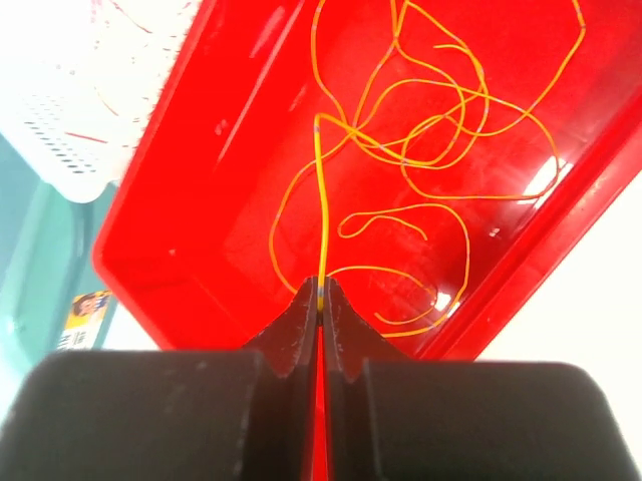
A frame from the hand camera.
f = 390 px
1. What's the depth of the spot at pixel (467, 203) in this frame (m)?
0.283 m
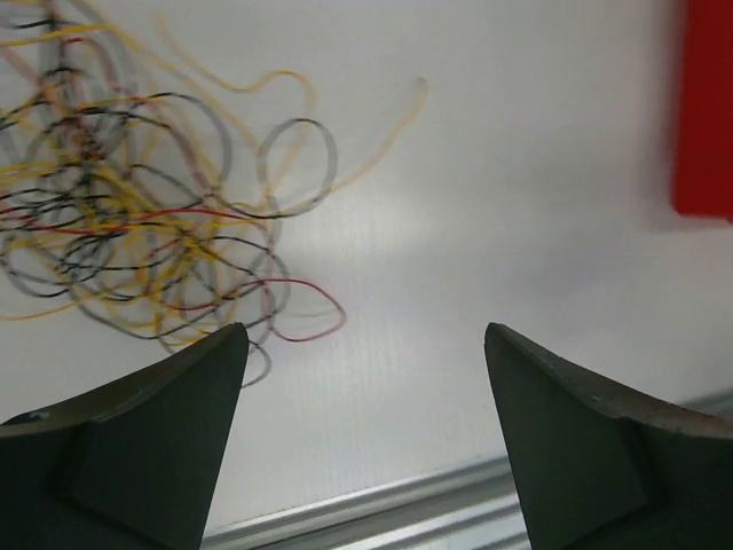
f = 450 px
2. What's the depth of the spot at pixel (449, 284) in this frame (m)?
0.313 m
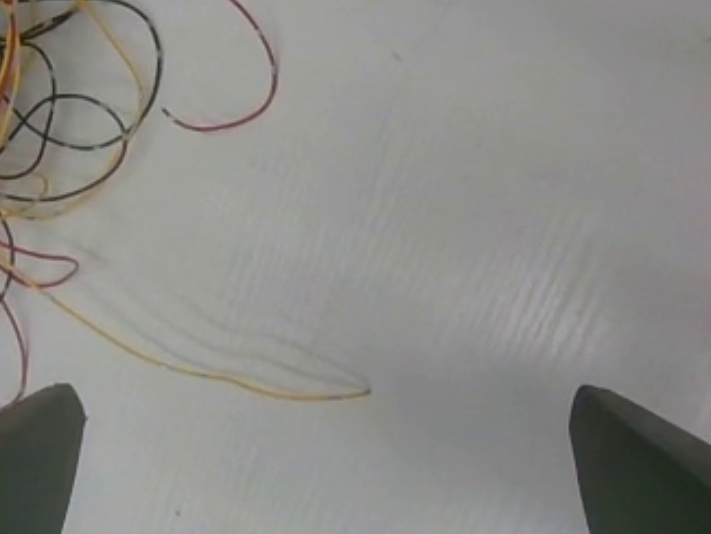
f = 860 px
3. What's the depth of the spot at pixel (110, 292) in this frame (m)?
0.326 m
